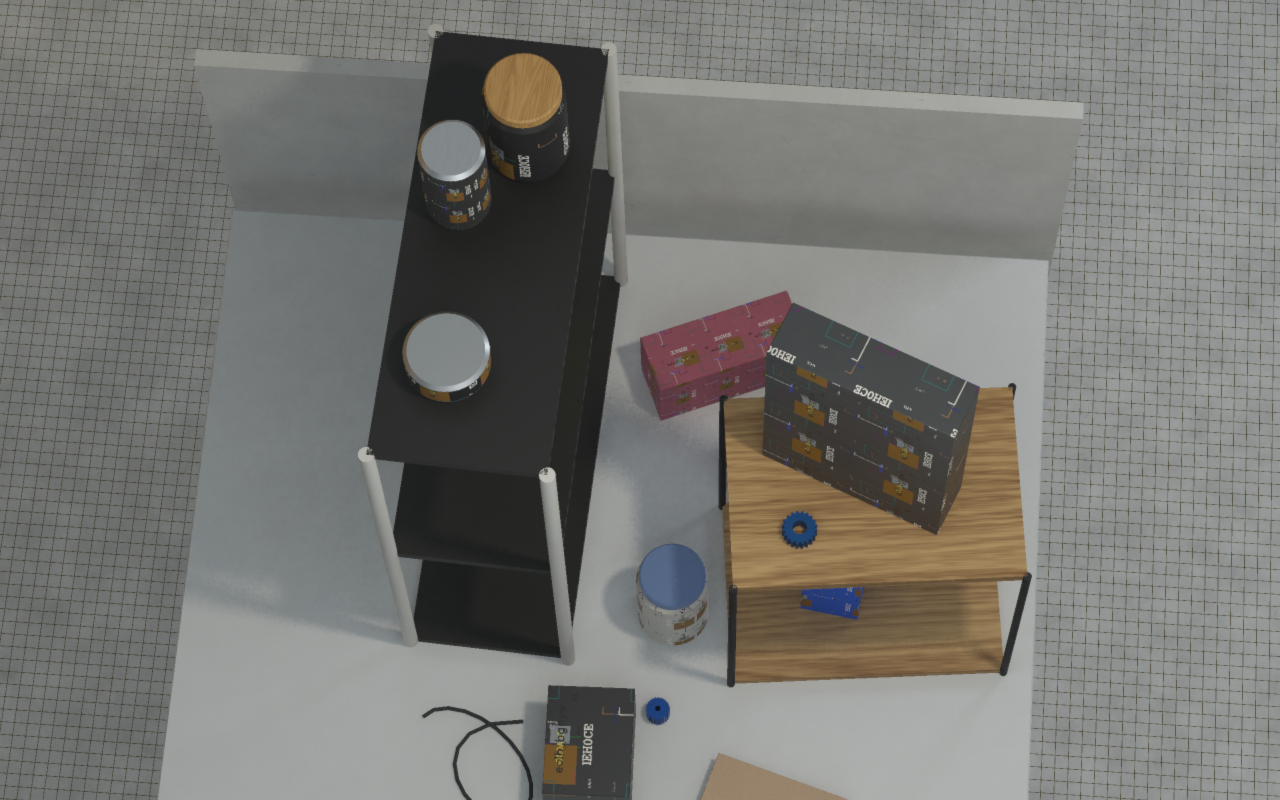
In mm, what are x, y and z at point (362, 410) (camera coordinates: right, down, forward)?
(-320, 12, 4207)

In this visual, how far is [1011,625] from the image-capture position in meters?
3.918

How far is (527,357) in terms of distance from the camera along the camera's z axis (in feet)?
11.781

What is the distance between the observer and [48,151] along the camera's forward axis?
520.5 centimetres

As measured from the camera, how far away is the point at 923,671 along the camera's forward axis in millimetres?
4067

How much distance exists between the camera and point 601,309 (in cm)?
423.7

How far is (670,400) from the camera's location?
4.147 meters

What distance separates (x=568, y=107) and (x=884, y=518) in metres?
0.541

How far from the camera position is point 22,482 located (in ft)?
16.467

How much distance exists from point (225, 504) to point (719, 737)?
62.7 centimetres

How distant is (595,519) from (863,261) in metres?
0.446

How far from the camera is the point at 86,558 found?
4977mm

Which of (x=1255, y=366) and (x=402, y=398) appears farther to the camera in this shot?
(x=1255, y=366)

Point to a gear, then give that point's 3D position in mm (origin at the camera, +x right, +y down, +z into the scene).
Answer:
(657, 711), at (19, 345, 4046)

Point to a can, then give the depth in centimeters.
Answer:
(454, 174), 353.1 centimeters

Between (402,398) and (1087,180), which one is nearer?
(402,398)

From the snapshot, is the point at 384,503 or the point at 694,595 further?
the point at 694,595

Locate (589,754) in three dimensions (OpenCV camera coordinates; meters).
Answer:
(-0.055, 0.385, 3.967)

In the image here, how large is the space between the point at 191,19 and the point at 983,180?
5.102ft
